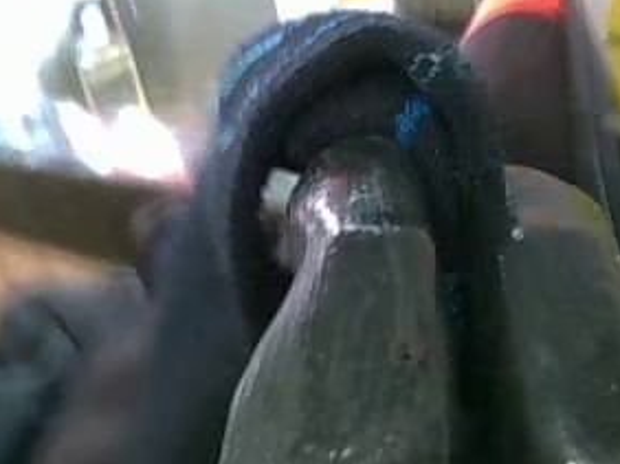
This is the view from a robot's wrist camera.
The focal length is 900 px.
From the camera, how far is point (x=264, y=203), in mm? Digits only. 95
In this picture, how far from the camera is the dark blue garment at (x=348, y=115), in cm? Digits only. 9.1
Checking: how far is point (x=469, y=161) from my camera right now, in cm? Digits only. 8.6
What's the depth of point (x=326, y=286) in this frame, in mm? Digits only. 70
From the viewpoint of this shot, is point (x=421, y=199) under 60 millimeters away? no
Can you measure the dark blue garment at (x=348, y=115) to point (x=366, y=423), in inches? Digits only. 1.6
